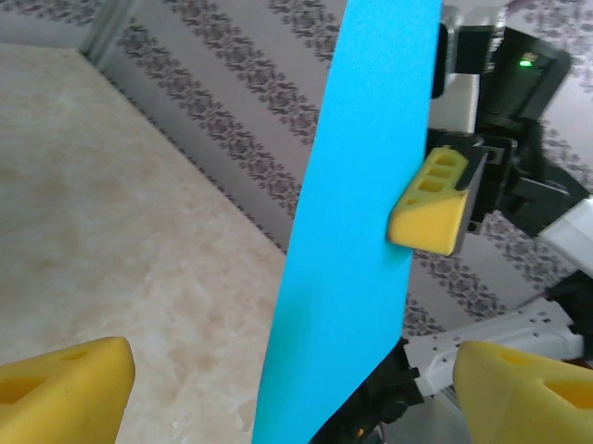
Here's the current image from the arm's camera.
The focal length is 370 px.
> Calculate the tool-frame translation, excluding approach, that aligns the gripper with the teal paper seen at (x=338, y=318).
0.018m right, then 0.028m down
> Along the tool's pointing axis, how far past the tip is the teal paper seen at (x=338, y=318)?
0.048m
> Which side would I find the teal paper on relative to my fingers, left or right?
Right
